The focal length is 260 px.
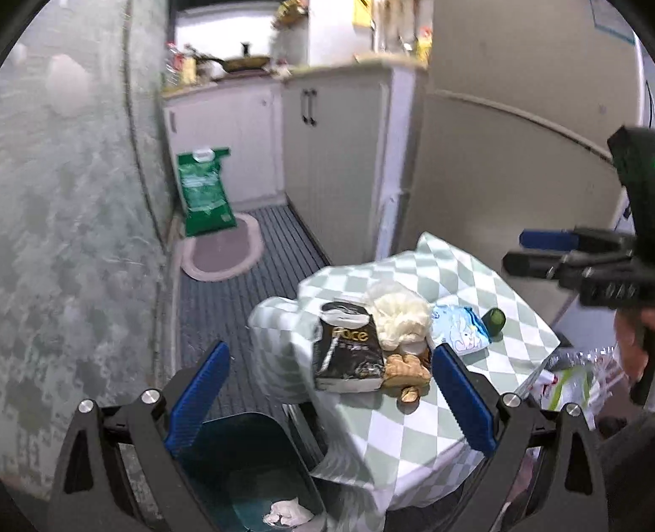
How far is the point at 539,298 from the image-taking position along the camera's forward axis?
0.976 feet

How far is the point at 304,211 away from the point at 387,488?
1.116 m

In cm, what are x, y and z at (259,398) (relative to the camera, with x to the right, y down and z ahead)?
(-18.1, 35.2, 60.9)

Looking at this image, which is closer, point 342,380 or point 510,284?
point 342,380

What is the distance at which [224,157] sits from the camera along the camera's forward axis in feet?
3.776

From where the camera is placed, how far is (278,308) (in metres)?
0.308

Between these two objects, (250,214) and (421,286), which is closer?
(421,286)

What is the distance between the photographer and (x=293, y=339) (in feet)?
0.773

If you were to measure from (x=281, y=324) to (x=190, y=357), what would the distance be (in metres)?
0.601

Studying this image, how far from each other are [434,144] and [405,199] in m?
0.174

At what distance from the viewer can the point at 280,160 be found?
1.299 meters

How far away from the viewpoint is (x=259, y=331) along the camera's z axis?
1.025ft

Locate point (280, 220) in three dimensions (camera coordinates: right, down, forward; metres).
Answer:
(-0.243, -0.238, 1.325)

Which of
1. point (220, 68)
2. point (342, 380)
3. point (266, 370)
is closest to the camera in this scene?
point (342, 380)

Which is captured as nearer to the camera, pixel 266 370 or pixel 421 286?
pixel 421 286

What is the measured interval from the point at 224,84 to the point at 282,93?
0.294 meters

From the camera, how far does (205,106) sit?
96.2cm

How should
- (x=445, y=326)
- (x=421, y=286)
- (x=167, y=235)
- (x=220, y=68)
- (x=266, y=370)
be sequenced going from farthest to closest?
(x=220, y=68) → (x=167, y=235) → (x=266, y=370) → (x=421, y=286) → (x=445, y=326)

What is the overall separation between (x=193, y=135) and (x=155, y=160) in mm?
232

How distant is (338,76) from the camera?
571 mm

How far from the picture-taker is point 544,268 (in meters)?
0.119

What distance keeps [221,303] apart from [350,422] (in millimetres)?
795

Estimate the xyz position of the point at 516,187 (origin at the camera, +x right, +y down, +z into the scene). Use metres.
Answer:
(0.283, -0.120, 0.300)
